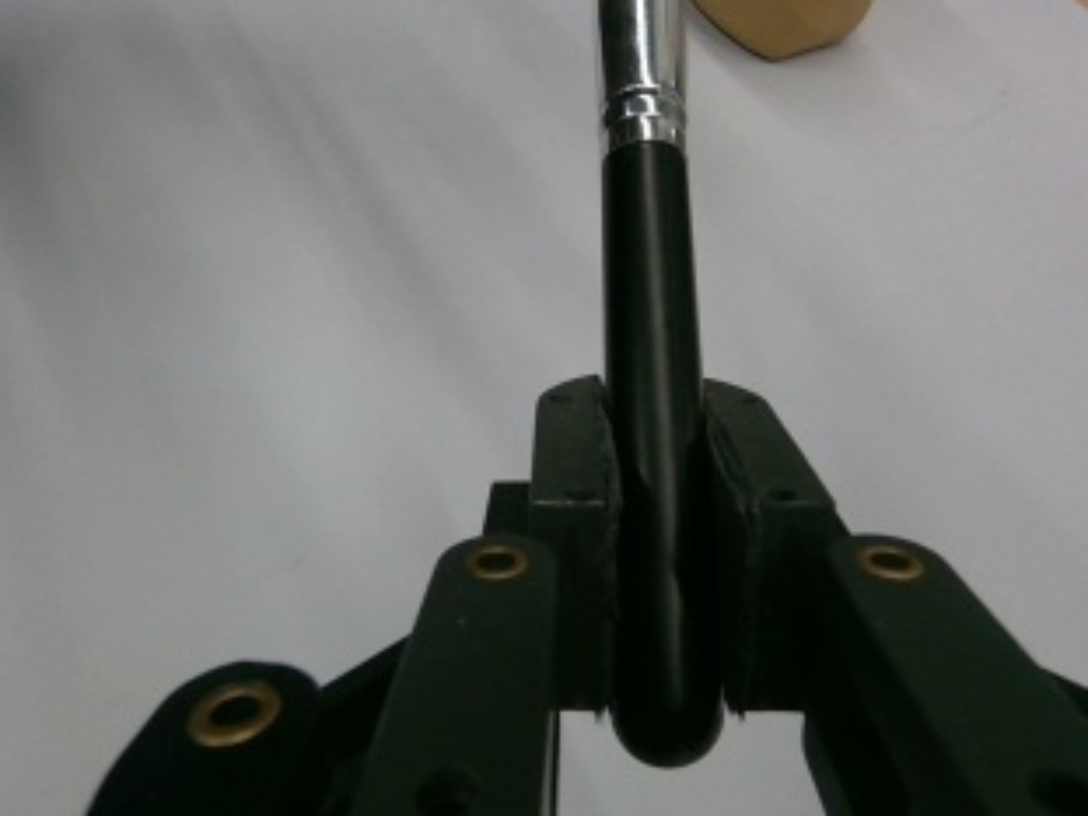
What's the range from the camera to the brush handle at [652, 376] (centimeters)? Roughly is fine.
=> I'd estimate 8 cm.
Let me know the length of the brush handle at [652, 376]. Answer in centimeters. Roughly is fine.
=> My estimate is 7 cm.
